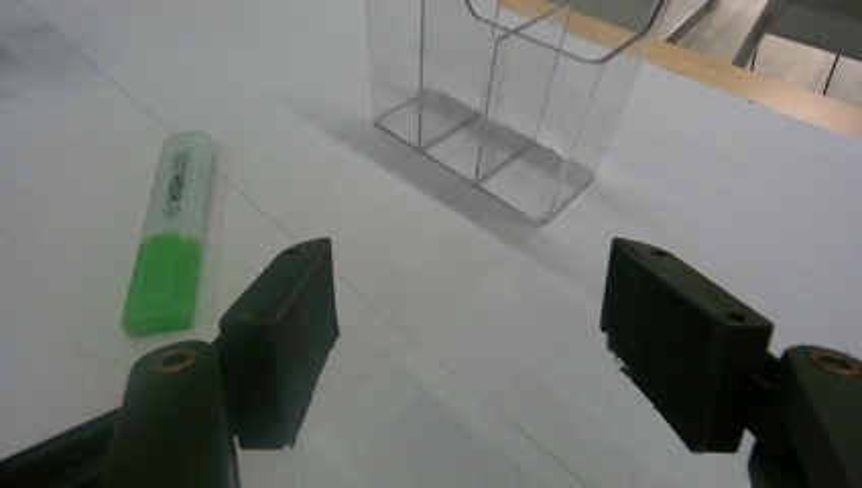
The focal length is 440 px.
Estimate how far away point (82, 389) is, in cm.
16.0
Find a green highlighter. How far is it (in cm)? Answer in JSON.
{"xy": [163, 289], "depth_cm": 17.1}
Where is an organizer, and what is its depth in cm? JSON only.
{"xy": [505, 76], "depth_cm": 18.2}
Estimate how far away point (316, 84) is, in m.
0.300
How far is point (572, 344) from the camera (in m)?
0.178
